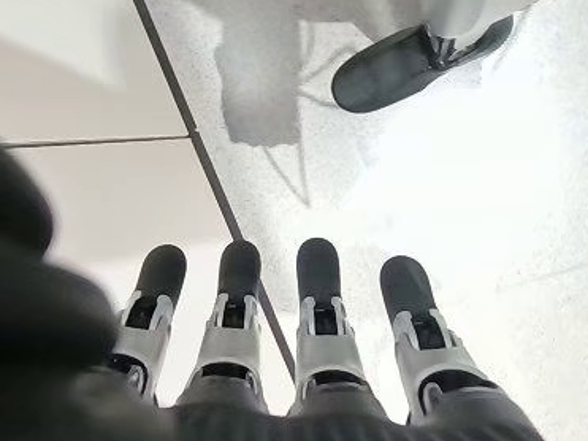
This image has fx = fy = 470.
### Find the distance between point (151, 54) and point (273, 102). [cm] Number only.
14.4

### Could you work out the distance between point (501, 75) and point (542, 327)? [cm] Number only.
27.1

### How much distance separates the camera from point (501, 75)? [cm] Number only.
51.6

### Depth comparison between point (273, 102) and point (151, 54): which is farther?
point (273, 102)

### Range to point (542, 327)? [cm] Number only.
53.8

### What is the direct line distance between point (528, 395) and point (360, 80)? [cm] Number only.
39.8

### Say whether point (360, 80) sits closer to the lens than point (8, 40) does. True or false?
False

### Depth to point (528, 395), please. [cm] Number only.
54.9

